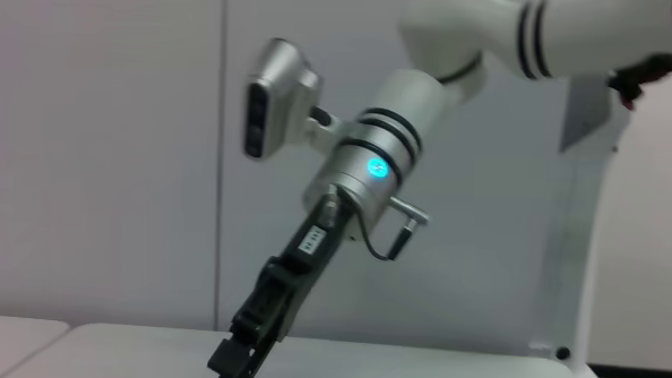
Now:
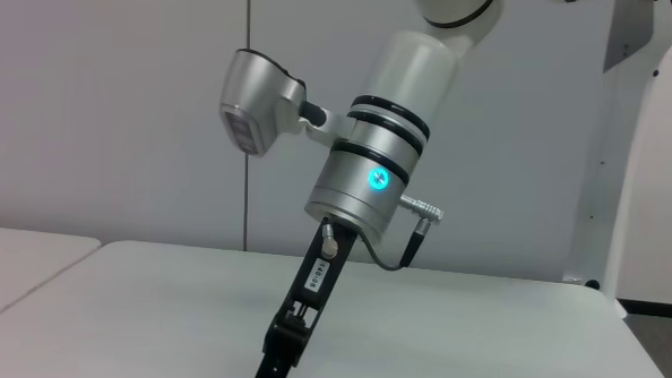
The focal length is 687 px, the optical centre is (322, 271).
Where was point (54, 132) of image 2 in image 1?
[26, 218]
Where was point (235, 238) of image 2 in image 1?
[205, 317]
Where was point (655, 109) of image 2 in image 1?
[614, 179]
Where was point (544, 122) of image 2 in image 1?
[500, 202]
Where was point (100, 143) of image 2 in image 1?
[71, 227]
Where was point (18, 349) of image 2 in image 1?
out of view
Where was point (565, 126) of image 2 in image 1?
[520, 205]
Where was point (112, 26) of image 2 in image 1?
[84, 116]
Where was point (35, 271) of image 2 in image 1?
[2, 356]
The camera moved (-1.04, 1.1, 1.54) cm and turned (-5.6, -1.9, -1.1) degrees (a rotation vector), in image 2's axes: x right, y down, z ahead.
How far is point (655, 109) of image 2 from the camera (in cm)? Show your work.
In image 1: (614, 179)
Lens distortion: small
Without the rotation = (614, 179) rotated by (5.6, 1.9, 1.1) degrees = (649, 114)
Disparity in x = 649 - 655 = -6 px, too small to triangulate
Estimated depth ≈ 238.7 cm
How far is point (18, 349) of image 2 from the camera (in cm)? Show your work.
In image 1: out of view, so can't triangulate
Estimated depth ≈ 55.6 cm
